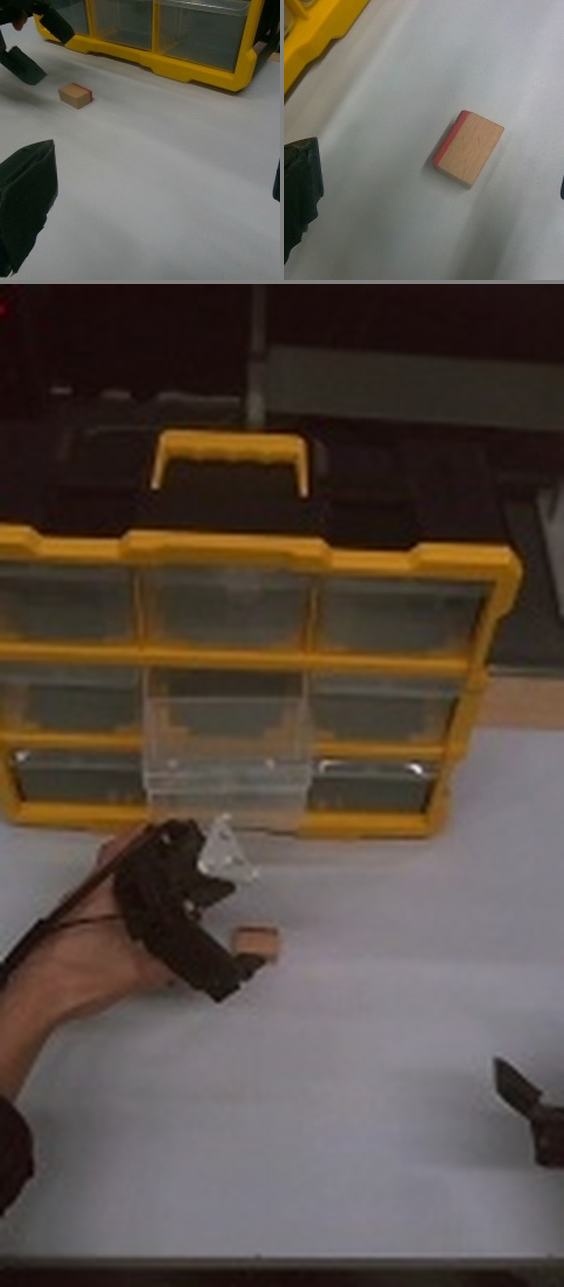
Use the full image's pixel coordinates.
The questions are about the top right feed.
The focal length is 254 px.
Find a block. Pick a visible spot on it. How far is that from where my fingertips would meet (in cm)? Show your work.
Where the fingertips would meet: pixel (439, 157), depth ≈ 11.4 cm
Block: pixel (468, 147), depth ≈ 13.1 cm
Ahead = object depth - fingertip depth = 13.1 - 11.4 = 1.7 cm
Right of the fingertips ≈ 1.7 cm
Down from the fingertips ≈ -0.4 cm
Straight-line distance = sqrt(ahead^2 + right^2 + down^2) = sqrt(1.7^2 + 1.7^2 + (-0.4)^2) = 2.4 cm
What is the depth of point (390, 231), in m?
0.138
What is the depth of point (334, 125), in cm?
16.3
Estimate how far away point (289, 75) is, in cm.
15.9
